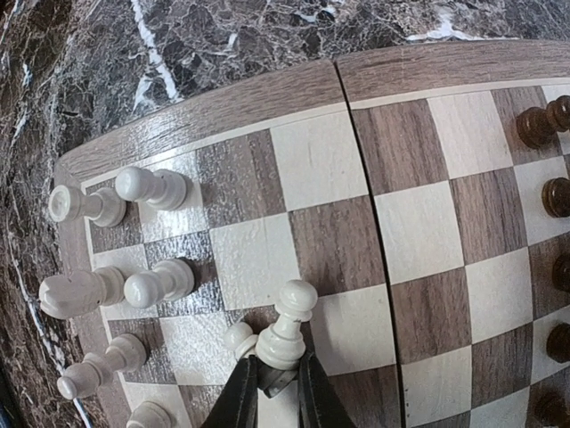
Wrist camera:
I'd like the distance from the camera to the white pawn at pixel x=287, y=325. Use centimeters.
The white pawn at pixel x=287, y=325 sits about 8.7 cm away.
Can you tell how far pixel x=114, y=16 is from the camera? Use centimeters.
15.6 cm, roughly.
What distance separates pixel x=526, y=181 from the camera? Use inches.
Looks like 3.5 in.
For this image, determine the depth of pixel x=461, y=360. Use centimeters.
Its depth is about 9.0 cm.
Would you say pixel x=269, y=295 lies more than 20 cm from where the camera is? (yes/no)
No.
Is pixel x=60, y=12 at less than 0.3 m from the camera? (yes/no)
Yes.
